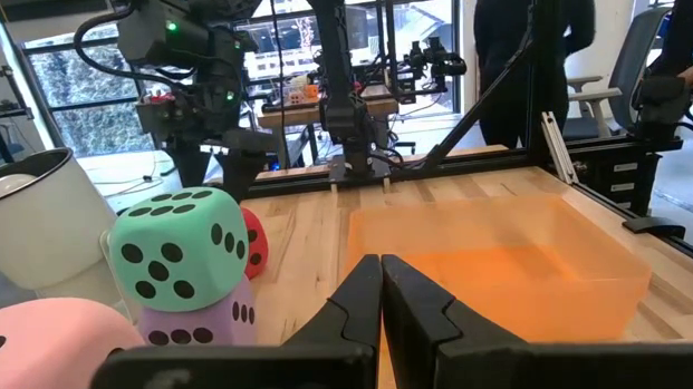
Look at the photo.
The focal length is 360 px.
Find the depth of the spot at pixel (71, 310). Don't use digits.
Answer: seventeen centimetres
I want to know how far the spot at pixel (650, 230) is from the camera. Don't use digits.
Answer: forty-five centimetres
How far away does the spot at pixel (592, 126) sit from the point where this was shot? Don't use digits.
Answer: one hundred eighty-eight centimetres
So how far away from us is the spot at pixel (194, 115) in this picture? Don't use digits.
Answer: thirty-nine centimetres
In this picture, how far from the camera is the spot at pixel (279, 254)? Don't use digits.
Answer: fifty-two centimetres
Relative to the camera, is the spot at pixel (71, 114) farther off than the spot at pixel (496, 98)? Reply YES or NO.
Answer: YES
